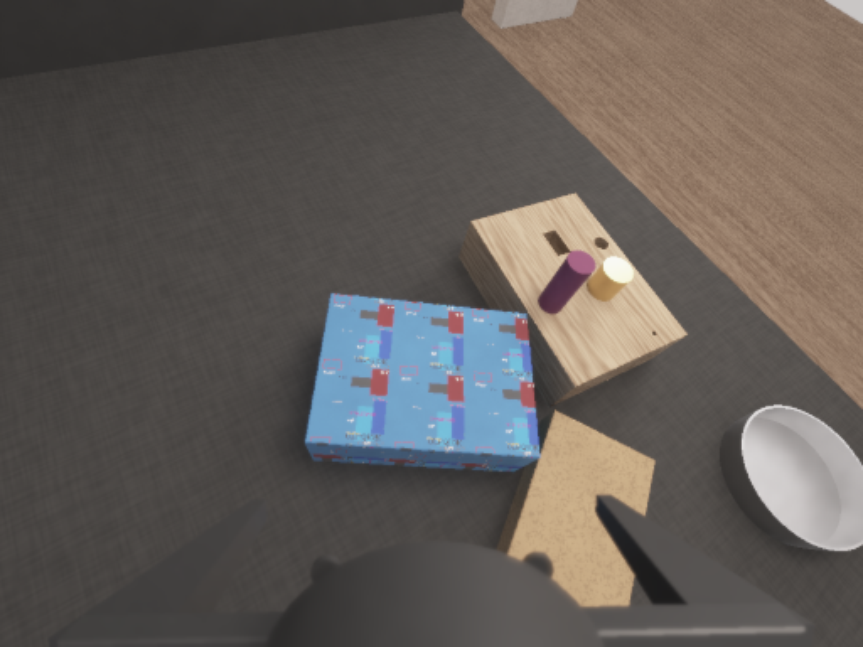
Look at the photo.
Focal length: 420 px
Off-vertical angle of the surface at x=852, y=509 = 6°
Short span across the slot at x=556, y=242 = 1.6 cm
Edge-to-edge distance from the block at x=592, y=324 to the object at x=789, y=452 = 9.1 cm
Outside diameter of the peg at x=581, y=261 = 2.3 cm
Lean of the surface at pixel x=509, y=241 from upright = 90°
